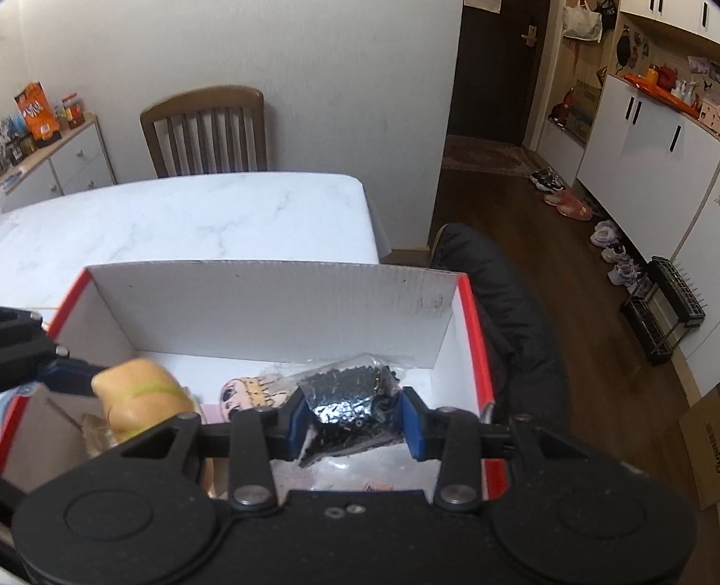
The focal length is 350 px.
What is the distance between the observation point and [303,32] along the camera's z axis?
2.735 feet

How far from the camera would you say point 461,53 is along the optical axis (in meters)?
2.067

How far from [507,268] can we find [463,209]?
1680mm

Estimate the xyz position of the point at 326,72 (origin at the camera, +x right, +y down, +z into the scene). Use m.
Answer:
(-0.101, -0.691, 0.938)

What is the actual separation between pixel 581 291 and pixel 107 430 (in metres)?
1.783

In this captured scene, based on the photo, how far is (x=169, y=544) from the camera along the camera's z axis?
3.5 centimetres

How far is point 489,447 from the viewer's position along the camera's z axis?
8.4 centimetres

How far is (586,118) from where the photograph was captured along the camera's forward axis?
1.743 meters

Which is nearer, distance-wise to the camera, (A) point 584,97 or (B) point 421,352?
(B) point 421,352

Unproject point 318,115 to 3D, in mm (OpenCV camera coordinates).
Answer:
(-134, -585, 1046)

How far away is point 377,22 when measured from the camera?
0.818 meters

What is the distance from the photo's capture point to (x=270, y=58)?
35.05 inches

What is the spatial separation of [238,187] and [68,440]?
0.415 metres

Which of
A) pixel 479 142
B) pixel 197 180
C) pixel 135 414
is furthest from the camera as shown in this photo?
pixel 479 142

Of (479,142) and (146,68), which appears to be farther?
(479,142)

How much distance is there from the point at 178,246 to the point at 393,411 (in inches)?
14.47

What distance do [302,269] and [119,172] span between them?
4.547ft

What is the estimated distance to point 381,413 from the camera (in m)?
0.125

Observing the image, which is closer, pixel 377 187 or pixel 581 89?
pixel 377 187

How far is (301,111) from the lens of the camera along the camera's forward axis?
102.9cm

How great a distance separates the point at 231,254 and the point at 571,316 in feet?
4.737

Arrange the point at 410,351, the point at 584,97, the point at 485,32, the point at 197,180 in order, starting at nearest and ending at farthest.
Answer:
the point at 410,351, the point at 197,180, the point at 584,97, the point at 485,32

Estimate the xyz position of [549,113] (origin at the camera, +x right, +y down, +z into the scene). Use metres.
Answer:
(1.489, -1.439, 2.204)
